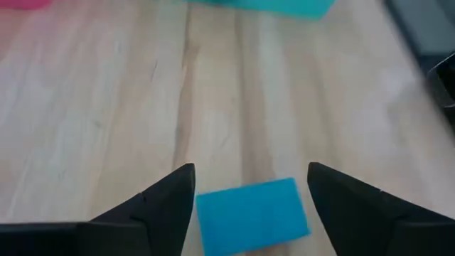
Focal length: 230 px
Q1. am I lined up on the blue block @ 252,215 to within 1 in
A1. No

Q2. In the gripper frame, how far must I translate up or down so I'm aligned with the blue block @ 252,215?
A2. 1.5 in down

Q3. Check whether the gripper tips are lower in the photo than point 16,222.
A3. No

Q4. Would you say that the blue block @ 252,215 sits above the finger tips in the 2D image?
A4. No

